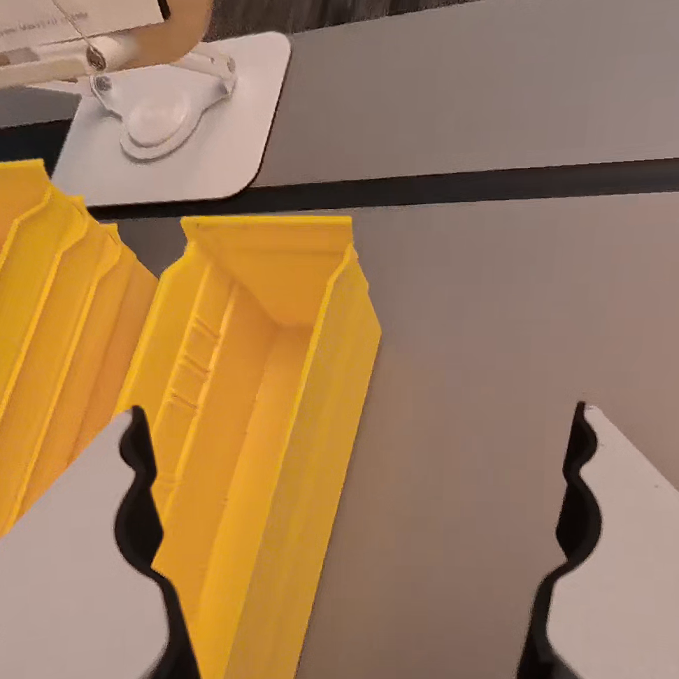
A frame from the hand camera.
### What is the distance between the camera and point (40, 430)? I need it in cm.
approx. 30.6 cm

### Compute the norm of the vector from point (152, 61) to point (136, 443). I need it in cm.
approx. 32.1 cm

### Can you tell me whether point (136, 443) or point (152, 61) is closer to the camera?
point (136, 443)

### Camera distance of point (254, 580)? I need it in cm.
approx. 23.5 cm

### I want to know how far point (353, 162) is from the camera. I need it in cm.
approx. 45.7 cm

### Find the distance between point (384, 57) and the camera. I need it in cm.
approx. 49.4 cm

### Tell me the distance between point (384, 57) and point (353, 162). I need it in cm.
approx. 9.8 cm

